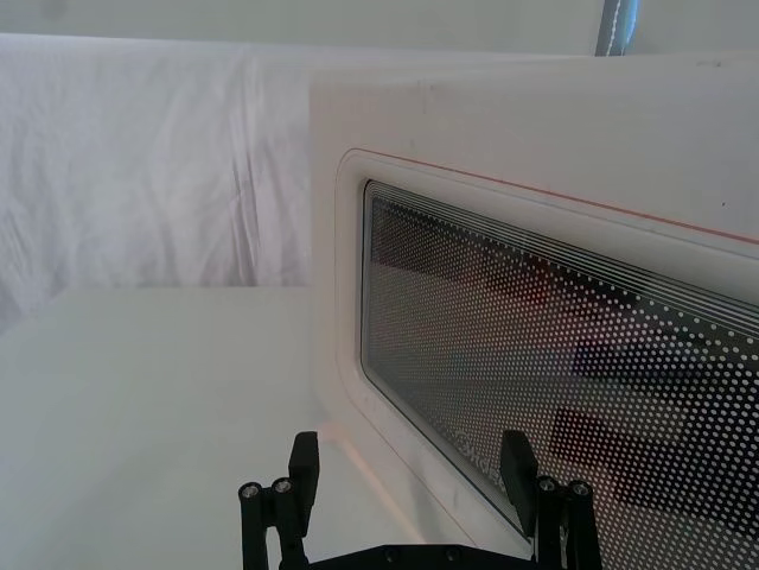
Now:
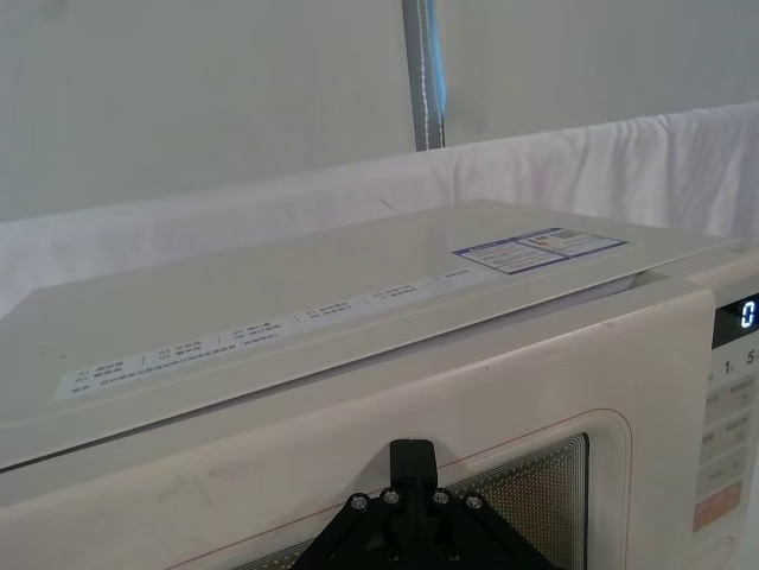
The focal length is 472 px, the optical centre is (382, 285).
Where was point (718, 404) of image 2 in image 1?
out of view
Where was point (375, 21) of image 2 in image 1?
out of view
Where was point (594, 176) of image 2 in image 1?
out of view
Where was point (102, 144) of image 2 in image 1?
[340, 18]
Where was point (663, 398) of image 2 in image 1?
out of view
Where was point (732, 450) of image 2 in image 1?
out of view
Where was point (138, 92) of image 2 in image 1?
out of view
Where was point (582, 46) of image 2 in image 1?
out of view
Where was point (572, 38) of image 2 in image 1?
out of view
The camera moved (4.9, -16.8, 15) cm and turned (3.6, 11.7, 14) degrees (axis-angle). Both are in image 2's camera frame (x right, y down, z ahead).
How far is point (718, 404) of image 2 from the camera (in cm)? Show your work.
In image 1: out of view, so can't triangulate
Depth ≈ 26.5 cm
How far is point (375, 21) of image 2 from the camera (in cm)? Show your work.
In image 1: out of view, so can't triangulate
Depth ≈ 74.1 cm
